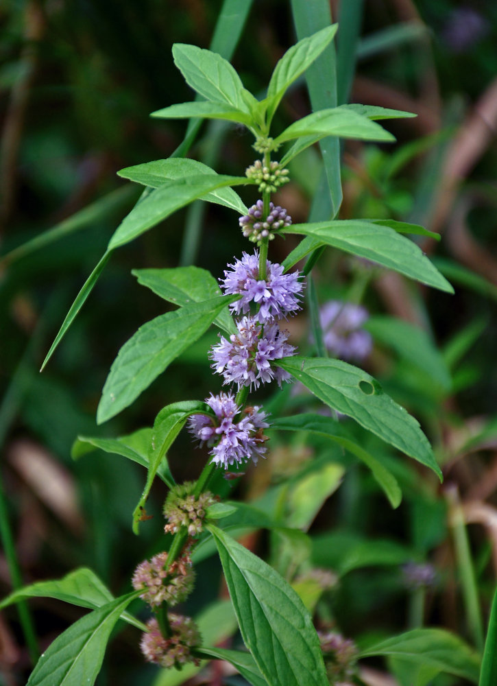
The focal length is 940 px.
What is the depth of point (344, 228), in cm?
19.5
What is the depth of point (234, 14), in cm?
28.8
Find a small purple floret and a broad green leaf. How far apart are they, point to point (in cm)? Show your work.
Small purple floret: at (252, 354), depth: about 21.3 cm
Broad green leaf: at (375, 247), depth: about 18.8 cm
Difference across the image: about 3.3 cm
Depth difference = 21.3 - 18.8 = 2.5 cm
Distance = sqrt(difference across the image^2 + depth difference^2) = sqrt(3.3^2 + 2.5^2) = 4.1 cm
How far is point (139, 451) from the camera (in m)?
0.230
